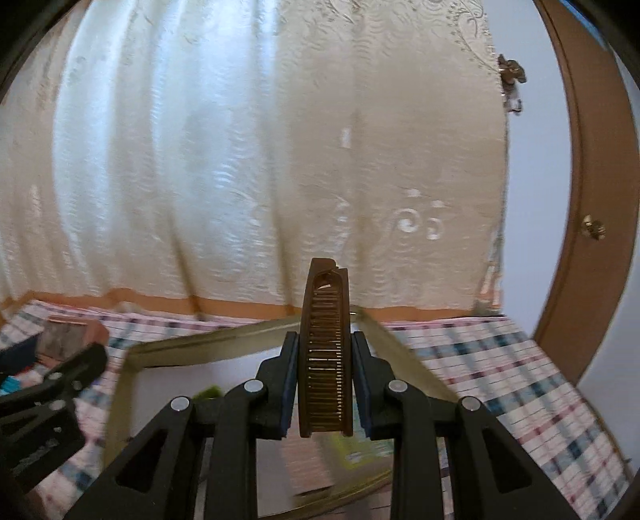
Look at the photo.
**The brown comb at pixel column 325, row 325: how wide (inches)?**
around 0.9 inches

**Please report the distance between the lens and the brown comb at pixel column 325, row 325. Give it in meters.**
around 0.115 meters

